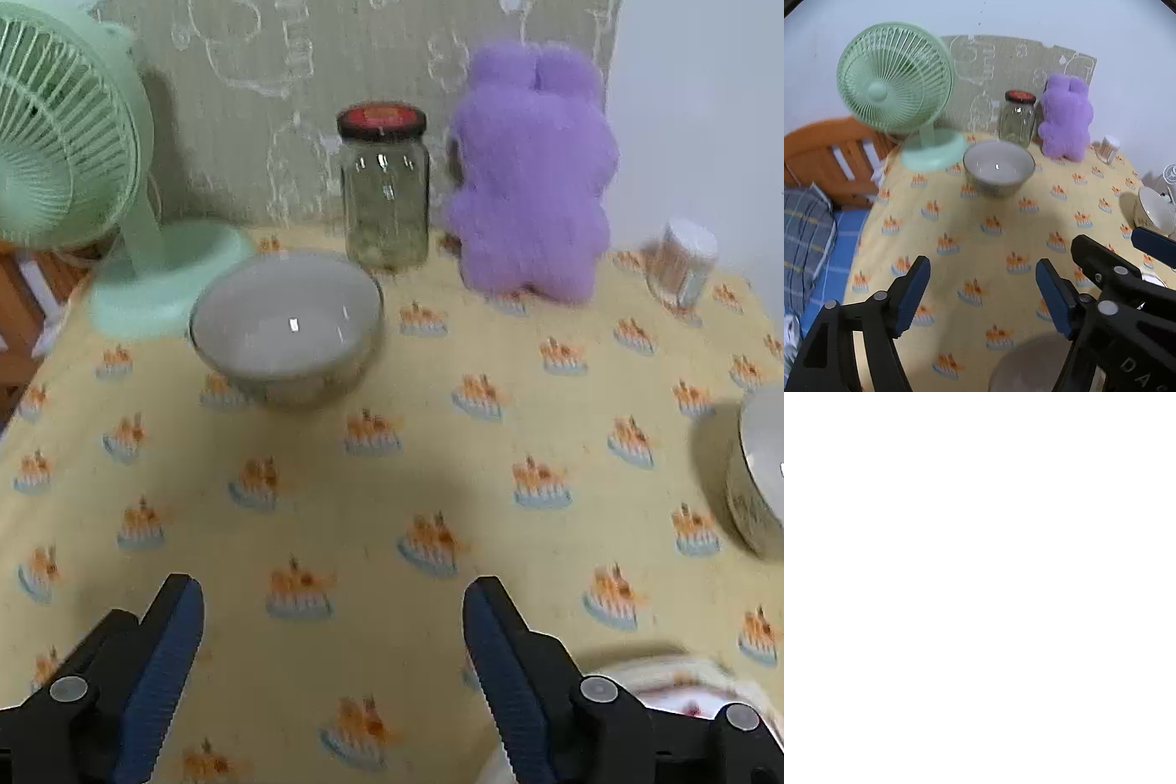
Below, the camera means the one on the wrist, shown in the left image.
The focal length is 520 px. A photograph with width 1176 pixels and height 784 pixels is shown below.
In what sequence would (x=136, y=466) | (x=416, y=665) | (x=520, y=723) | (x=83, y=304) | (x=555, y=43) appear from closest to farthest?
(x=520, y=723) → (x=416, y=665) → (x=136, y=466) → (x=555, y=43) → (x=83, y=304)

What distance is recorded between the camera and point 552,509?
1.009 feet

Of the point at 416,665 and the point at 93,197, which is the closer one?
the point at 416,665

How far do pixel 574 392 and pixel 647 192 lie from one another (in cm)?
25.1

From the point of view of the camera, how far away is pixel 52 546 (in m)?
0.282

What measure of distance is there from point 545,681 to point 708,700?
190 mm

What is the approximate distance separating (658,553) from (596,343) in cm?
18.1

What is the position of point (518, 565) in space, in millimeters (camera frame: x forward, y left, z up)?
(284, -74, -98)

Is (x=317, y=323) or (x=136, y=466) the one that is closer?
(x=136, y=466)

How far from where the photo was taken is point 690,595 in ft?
0.878

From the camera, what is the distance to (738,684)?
0.642ft

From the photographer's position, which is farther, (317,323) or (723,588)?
(317,323)

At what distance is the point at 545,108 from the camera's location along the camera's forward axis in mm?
354

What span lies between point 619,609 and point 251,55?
0.511 meters

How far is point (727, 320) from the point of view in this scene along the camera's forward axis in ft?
1.433

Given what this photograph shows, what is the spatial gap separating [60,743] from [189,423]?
1.038 ft

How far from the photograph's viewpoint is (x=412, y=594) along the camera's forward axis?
27.4cm

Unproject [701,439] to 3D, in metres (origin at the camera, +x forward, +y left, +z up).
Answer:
(0.345, -0.235, -0.028)

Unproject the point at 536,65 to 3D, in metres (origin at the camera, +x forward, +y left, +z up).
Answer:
(0.360, -0.125, 0.272)

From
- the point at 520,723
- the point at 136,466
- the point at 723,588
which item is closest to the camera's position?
the point at 520,723

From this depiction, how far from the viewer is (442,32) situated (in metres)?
0.367

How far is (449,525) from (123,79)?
326 mm

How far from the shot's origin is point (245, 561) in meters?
0.284
